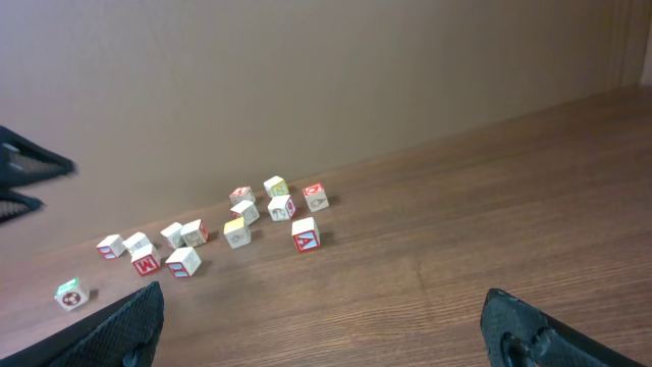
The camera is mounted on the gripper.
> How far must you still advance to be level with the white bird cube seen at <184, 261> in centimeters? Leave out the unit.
29
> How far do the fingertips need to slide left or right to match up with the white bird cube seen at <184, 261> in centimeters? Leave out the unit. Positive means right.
-19
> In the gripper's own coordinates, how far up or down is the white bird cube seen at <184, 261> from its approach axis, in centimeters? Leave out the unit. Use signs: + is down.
21
